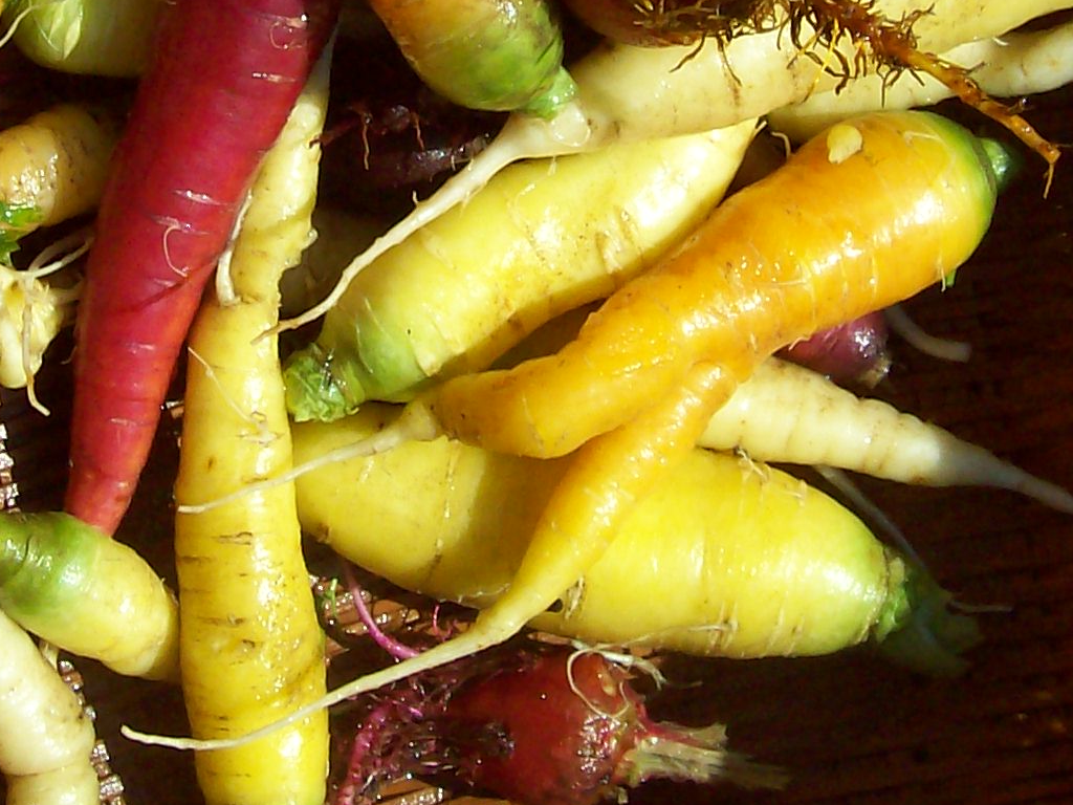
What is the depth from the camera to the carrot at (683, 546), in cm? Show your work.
Edges: (295, 505), (934, 580)
True span across the view: about 12.9 cm
Span in the image = sqrt((934 - 295)^2 + (580 - 505)^2) = 643 px
Focal length: about 3100 px
Distance from the camera = focal length * true span / span in the image = 3100 * 12.9 / 643 = 62.2 cm
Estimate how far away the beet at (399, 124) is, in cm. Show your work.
Edges: (381, 31), (381, 216)
True span across the view: about 3.5 cm
Span in the image = 216 - 31 = 185 px
Distance from the camera = focal length * true span / span in the image = 3100 * 3.5 / 185 = 58.6 cm
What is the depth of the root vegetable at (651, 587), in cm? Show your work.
Edges: (297, 515), (945, 592)
True span across the view: about 13.1 cm
Span in the image = sqrt((945 - 297)^2 + (592 - 515)^2) = 653 px
Distance from the camera = focal length * true span / span in the image = 3100 * 13.1 / 653 = 62.2 cm
